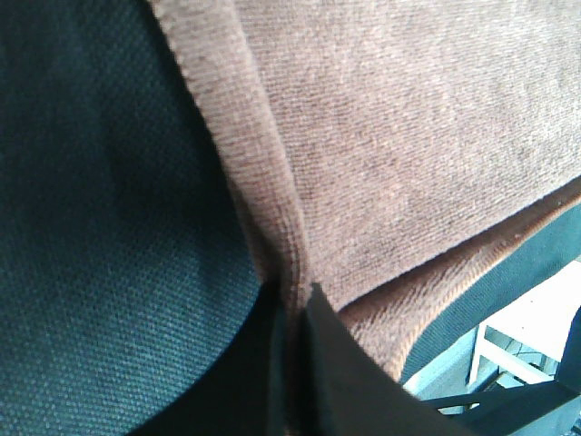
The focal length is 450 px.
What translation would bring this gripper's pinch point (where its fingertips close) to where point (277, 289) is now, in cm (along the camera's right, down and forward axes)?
(-0.3, -0.9, -1.0)

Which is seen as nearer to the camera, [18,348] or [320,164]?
[18,348]

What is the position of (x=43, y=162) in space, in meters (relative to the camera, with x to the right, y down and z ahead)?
(-0.053, -0.008, 0.098)

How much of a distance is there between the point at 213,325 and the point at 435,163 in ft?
0.338

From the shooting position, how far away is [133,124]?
10.7 cm

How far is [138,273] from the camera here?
0.121 metres

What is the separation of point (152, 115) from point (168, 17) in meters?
0.023

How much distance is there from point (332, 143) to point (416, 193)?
48mm

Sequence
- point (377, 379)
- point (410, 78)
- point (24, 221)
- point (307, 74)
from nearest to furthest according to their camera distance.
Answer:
point (377, 379)
point (24, 221)
point (307, 74)
point (410, 78)

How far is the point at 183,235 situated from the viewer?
0.410ft

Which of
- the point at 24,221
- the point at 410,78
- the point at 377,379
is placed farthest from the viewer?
the point at 410,78

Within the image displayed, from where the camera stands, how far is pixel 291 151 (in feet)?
0.431

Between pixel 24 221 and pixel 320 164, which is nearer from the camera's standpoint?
pixel 24 221

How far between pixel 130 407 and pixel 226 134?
0.275ft

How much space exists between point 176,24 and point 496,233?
0.170 m

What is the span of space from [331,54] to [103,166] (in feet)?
0.240

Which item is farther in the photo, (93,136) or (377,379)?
(93,136)

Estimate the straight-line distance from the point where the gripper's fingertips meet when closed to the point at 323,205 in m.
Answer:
0.038

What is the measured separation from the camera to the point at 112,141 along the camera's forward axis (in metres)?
0.105

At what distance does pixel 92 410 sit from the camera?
0.123 m

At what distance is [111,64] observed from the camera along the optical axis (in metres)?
0.101

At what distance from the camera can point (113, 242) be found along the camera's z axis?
0.113 metres

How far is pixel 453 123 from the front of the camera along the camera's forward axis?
7.04 inches

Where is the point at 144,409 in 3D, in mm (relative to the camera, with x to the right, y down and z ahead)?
(-43, 63, 134)

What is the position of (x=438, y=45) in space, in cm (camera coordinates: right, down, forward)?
(5.5, -5.6, 16.6)

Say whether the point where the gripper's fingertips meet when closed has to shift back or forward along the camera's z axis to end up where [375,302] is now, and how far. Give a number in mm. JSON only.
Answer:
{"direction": "forward", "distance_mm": 49}

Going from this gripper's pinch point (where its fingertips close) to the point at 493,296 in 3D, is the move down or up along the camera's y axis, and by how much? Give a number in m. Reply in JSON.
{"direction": "down", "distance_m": 0.029}
